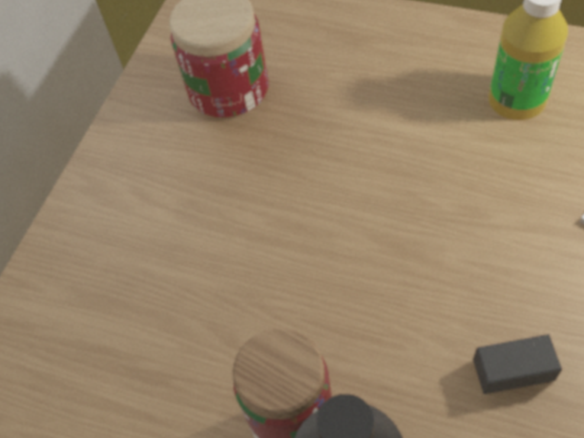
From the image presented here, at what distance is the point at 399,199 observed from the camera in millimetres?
696

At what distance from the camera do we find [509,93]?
71.2 cm

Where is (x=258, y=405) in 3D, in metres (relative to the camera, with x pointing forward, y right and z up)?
(0.455, -0.022, -0.121)

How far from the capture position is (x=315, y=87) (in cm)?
78.8

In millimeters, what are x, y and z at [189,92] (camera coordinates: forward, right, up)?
(764, -107, 131)

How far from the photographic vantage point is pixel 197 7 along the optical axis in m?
0.724

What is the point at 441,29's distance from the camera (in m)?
0.818

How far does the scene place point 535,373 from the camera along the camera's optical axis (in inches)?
21.87

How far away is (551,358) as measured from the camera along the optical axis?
0.561 meters

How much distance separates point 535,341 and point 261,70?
1.262 ft

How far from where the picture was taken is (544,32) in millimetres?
655

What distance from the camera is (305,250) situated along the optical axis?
67.4 centimetres

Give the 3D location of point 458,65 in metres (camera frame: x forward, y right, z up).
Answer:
(0.785, 0.178, 0.162)
